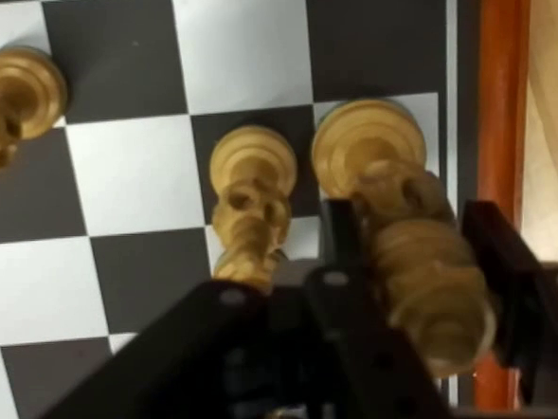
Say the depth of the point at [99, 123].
22.0cm from the camera.
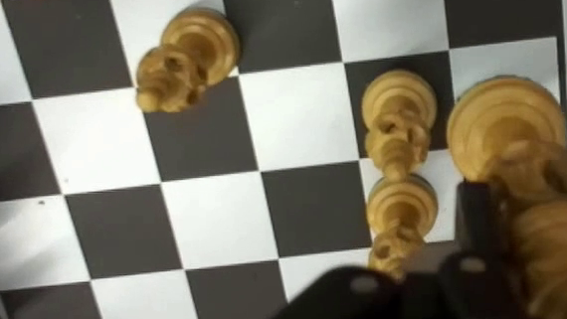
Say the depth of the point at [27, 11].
28.5cm from the camera.
